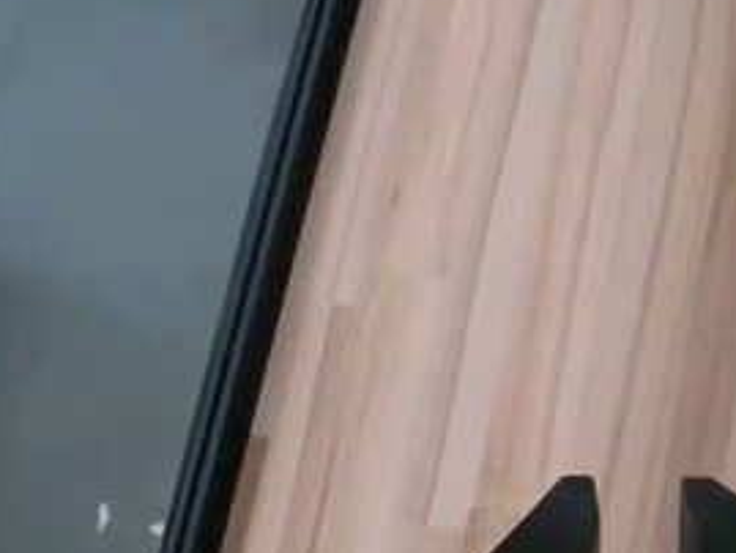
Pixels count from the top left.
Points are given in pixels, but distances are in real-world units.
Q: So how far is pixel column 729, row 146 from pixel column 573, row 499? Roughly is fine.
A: 33 cm
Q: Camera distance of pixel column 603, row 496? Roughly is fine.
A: 36 cm
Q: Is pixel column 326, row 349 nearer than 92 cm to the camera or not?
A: yes
